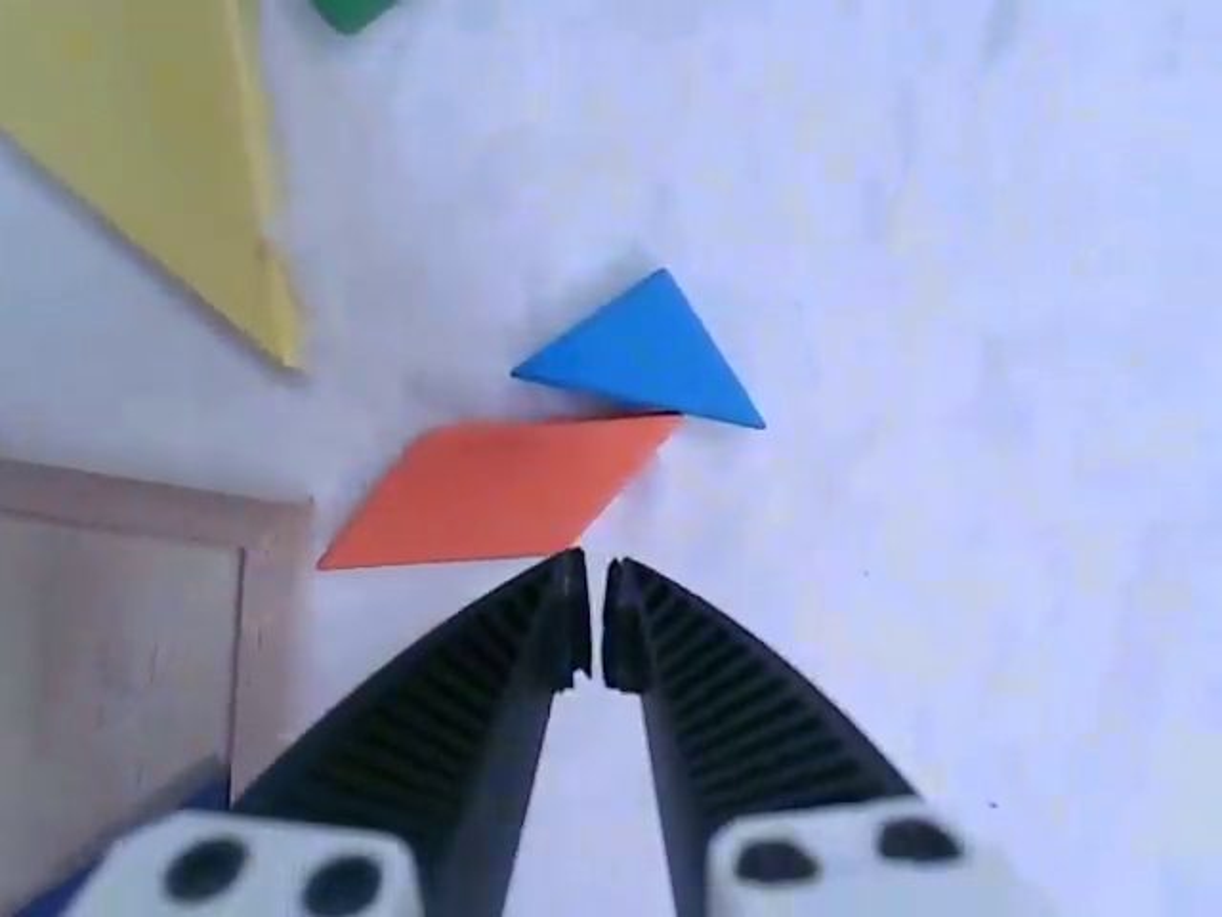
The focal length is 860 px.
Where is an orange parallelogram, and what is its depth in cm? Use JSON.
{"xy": [478, 491], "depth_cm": 16.4}
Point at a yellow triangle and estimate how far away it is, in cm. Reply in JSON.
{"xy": [134, 96], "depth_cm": 15.2}
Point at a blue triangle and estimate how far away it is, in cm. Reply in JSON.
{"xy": [642, 352], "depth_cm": 15.6}
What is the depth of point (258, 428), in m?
0.168
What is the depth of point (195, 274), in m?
0.158
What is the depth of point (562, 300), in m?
0.162
